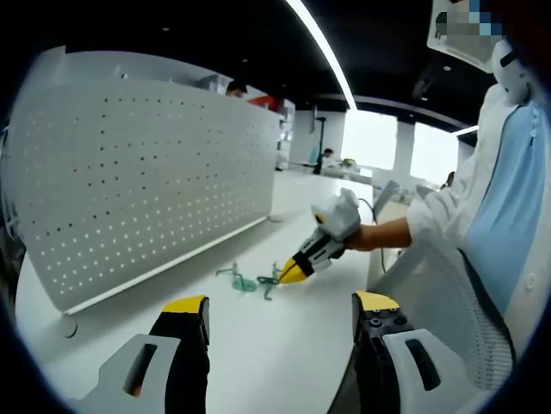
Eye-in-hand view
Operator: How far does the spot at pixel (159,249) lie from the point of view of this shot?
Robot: I'd say 30.8 cm.
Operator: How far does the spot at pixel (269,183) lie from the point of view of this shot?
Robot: I'd say 62.5 cm.
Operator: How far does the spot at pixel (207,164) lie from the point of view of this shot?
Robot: I'd say 37.6 cm.
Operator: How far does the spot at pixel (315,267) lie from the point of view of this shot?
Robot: I'd say 30.1 cm.
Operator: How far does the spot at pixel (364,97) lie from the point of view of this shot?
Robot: I'd say 371.3 cm.
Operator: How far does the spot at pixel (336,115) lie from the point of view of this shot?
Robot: I'd say 477.4 cm.
